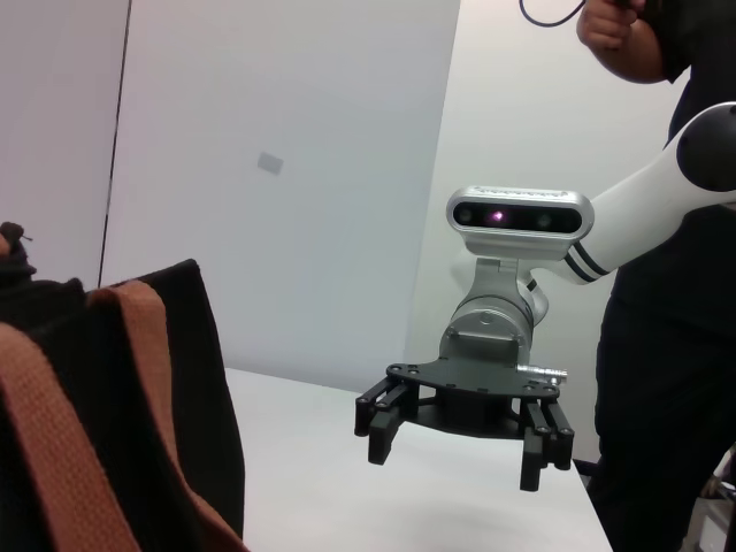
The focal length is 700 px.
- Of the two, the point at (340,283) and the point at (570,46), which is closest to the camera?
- the point at (340,283)
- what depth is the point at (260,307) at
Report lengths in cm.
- 93.1 cm
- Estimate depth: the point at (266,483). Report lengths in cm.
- 58.7 cm
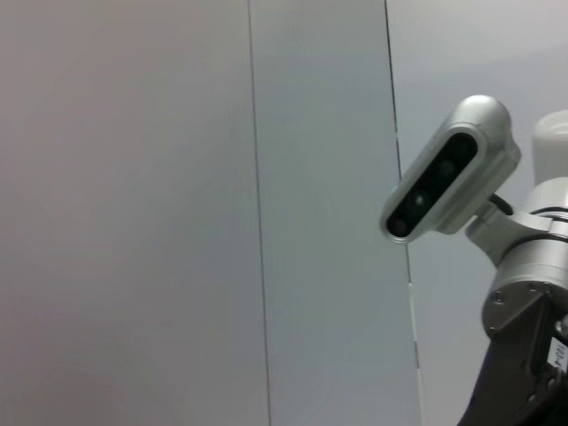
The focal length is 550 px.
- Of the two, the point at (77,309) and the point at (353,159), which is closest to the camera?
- the point at (77,309)
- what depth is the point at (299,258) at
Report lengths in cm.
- 69.5 cm
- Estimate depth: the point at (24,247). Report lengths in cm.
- 41.3 cm
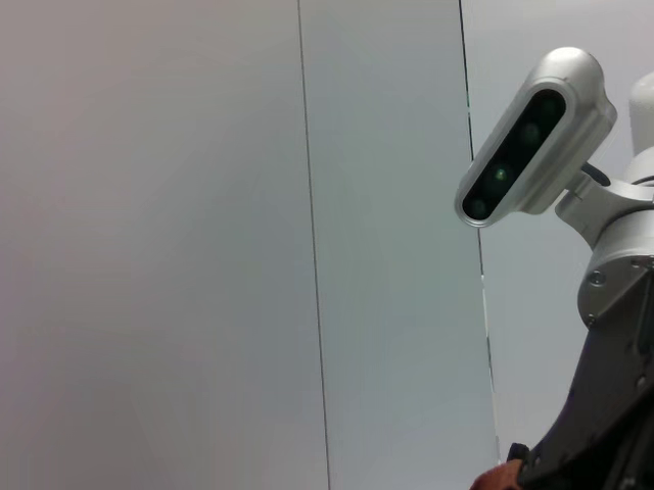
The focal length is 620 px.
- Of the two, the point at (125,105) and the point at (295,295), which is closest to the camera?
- the point at (125,105)
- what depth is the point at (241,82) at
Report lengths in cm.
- 55.9 cm
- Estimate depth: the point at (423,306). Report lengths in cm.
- 78.6 cm
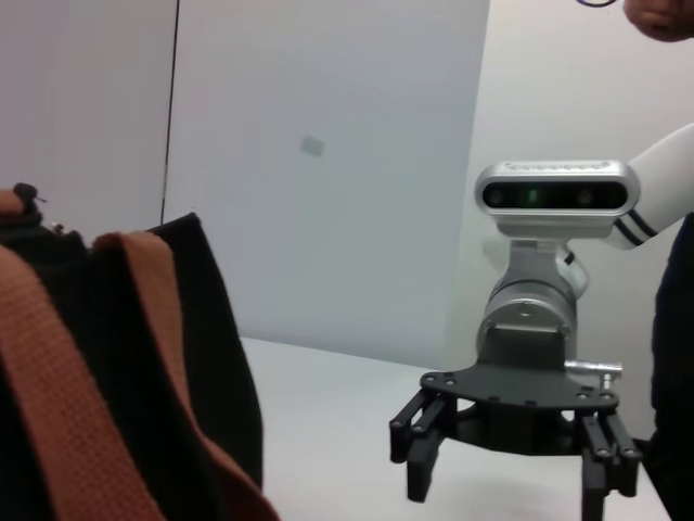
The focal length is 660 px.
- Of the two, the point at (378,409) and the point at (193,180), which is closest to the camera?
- the point at (378,409)
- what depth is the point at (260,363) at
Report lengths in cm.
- 81.4 cm
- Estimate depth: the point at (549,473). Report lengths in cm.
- 57.1 cm
